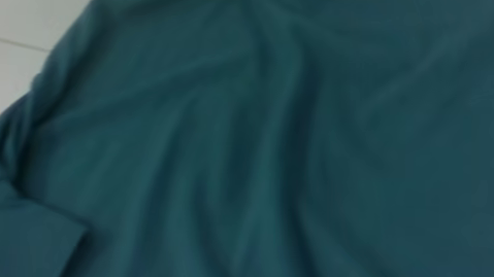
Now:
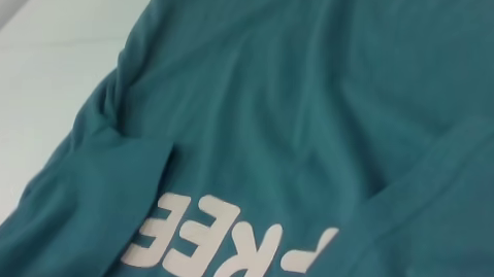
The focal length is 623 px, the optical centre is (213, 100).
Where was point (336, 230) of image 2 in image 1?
out of view
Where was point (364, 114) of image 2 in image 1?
[323, 256]
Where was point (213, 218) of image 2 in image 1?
out of view
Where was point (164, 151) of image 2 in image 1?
[71, 234]
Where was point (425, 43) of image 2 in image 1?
[399, 178]
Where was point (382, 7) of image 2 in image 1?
[351, 113]
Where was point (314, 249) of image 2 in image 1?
out of view
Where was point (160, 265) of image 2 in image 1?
out of view
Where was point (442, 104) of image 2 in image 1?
[416, 270]
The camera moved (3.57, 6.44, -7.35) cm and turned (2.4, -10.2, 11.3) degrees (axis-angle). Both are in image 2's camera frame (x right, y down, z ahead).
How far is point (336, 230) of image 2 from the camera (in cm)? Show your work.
In image 1: out of view, so can't triangulate
Depth ≈ 32.0 cm
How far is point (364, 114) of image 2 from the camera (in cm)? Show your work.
In image 1: (323, 256)
Lens distortion: small
Corrected for the turn = (323, 256) rotated by (-2.4, 10.2, -11.3) degrees = (477, 256)
Shift in y = 256 - 114 = 142 px
Pixels from centre = 256 - 100 = 156 px
Depth = (focal length · move down - pixels from centre · move ahead) / shift = (623 · 6.44 - 156 · (-7.35)) / 142 = (4012.12 - (-1146.6)) / 142 = 5158.72 / 142 = 36.3 cm
